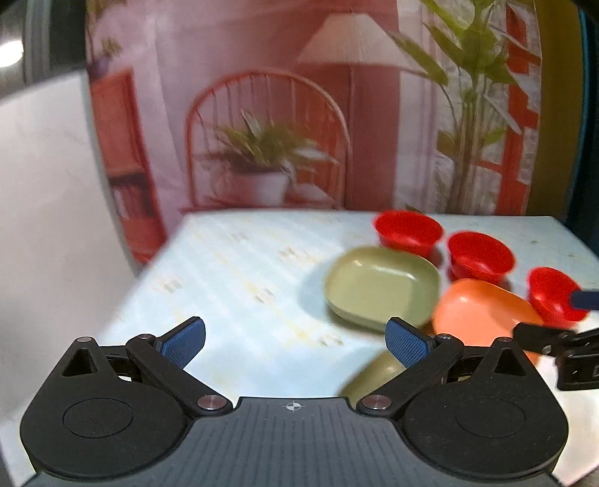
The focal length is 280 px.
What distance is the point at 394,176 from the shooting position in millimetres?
620

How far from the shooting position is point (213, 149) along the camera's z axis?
2.119ft

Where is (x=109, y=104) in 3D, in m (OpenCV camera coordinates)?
(-0.524, -0.423, 0.586)

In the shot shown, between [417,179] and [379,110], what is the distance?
0.188m

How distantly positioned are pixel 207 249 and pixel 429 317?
38.6cm

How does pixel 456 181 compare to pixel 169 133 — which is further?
pixel 169 133

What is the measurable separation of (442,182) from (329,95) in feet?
1.107

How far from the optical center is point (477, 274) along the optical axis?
0.320m

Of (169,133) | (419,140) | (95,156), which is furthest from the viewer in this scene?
(95,156)

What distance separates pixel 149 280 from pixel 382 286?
370 millimetres

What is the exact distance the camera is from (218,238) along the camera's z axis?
1.745 ft

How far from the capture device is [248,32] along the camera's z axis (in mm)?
472

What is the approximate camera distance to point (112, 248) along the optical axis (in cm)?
93.2

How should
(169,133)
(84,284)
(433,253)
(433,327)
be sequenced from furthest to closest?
1. (84,284)
2. (169,133)
3. (433,253)
4. (433,327)

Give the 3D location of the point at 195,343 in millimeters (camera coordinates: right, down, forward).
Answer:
(-47, 43, 125)

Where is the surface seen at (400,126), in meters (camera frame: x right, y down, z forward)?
(0.237, -0.282, 0.550)

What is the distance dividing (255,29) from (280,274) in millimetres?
529

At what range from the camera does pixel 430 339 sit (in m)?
0.096

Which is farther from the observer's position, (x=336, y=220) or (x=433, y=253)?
(x=336, y=220)

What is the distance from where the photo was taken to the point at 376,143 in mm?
583

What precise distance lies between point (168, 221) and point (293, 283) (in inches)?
21.66

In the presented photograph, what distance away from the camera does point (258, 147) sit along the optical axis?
62.9 centimetres

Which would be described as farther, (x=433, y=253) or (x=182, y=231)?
(x=182, y=231)
